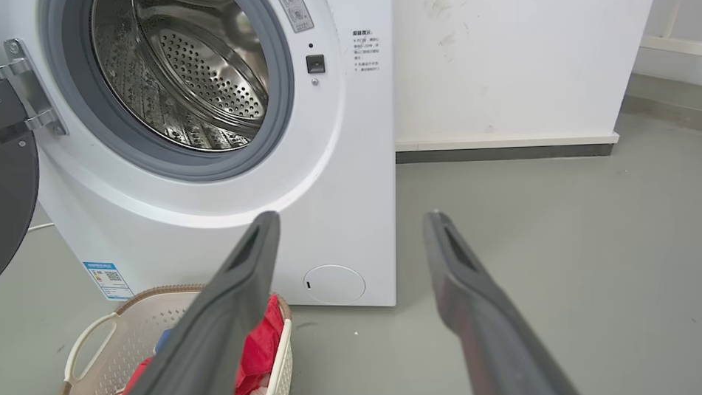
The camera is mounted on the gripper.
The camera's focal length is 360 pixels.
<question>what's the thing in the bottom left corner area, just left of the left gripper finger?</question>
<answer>A laundry basket with clothes</answer>
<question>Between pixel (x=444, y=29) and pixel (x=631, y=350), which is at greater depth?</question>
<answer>Pixel (x=444, y=29).</answer>
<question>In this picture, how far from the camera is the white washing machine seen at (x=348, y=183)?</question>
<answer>21.0 inches.</answer>
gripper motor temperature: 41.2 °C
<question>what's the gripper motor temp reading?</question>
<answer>The gripper motor temperature is 41.2 °C.</answer>
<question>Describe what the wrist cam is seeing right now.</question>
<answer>A white front-loading washing machine stands open on a grey floor, with its metal drum visible and empty-looking. A light-coloured basket with red and blue fabric in it sits in front of the machine at the lower left. Two dark gripper fingers reach into the view from the bottom, and there's a plain white wall to the right of the machine.</answer>
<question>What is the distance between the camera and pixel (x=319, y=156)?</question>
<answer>20.8 inches.</answer>
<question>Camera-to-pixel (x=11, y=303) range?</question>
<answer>32.2 inches.</answer>
